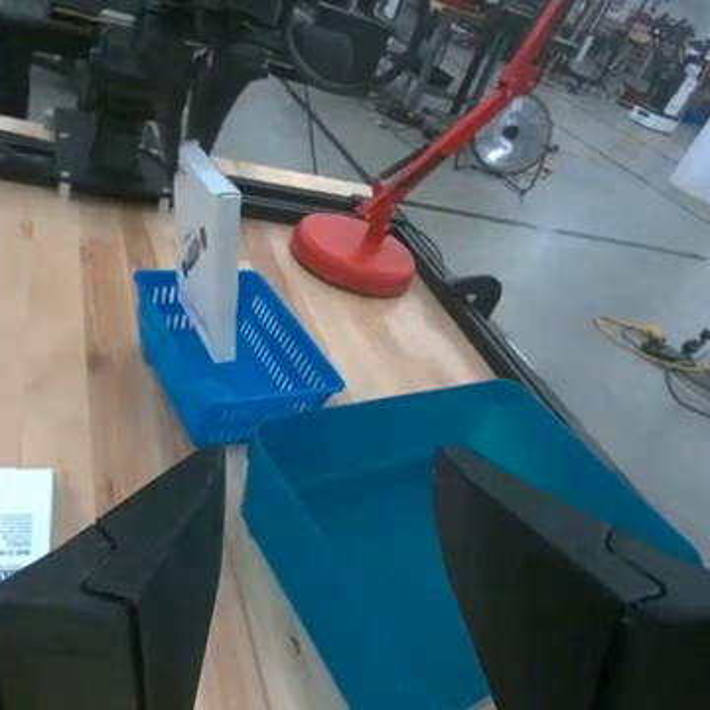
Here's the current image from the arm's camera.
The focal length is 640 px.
Question: Laying a cloth over one half of the frame, left or right, which half leaves the part of the basket located at (x=231, y=405) uncovered?
Answer: right

Question: Mirror this picture across its vertical midline: is the basket located at (x=231, y=405) now left or right of centre?
Answer: right

